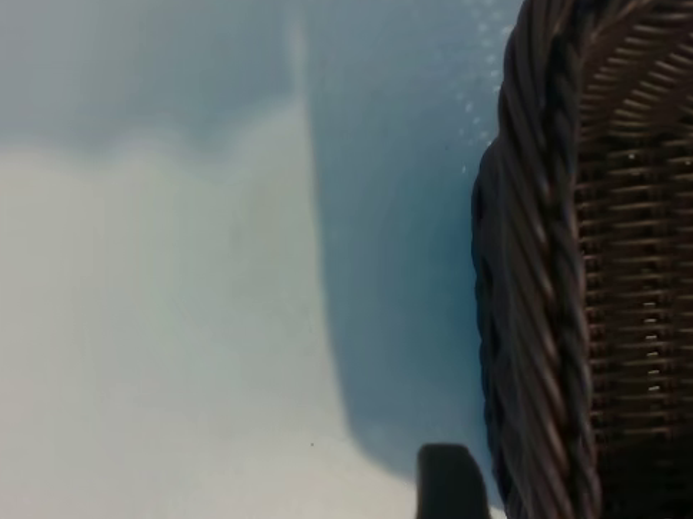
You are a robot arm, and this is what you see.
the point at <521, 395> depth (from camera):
238 millimeters
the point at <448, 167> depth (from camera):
346 millimeters
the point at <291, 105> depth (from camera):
325 millimeters
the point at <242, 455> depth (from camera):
321 millimeters
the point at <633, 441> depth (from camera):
352 millimeters
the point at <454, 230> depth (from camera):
347 millimeters
